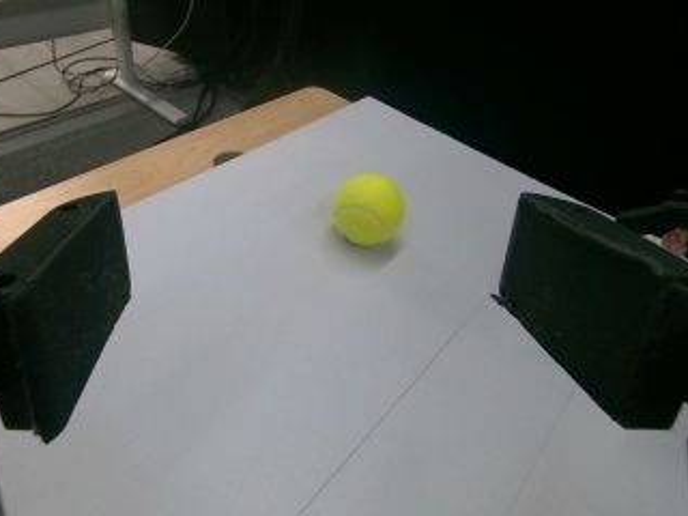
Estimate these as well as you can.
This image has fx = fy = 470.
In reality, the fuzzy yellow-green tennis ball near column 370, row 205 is 6.3 cm wide.
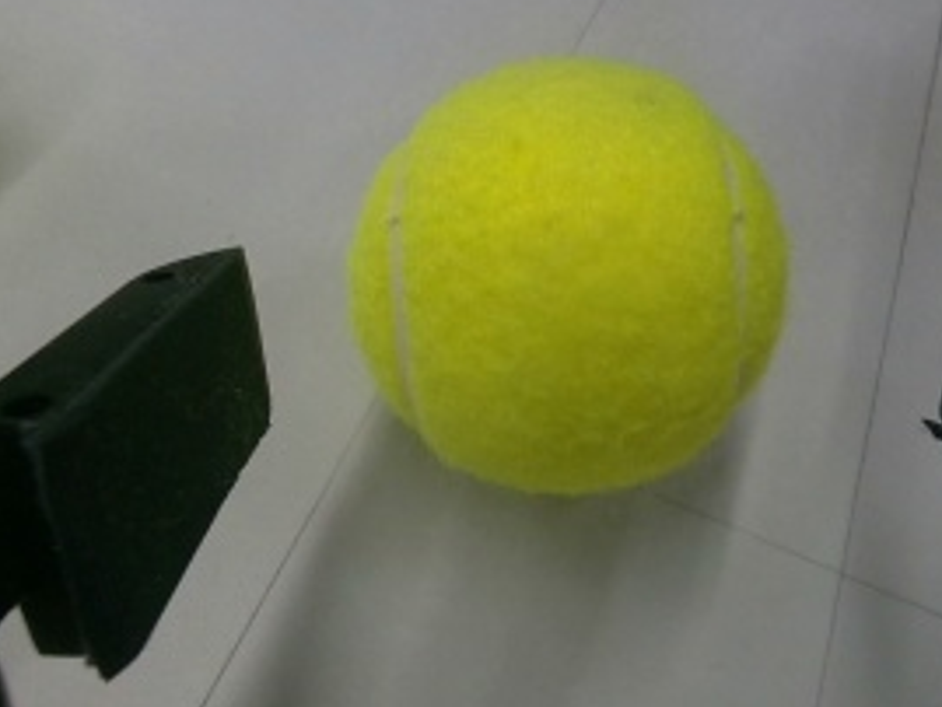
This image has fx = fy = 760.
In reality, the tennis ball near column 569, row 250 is 5.9 cm wide.
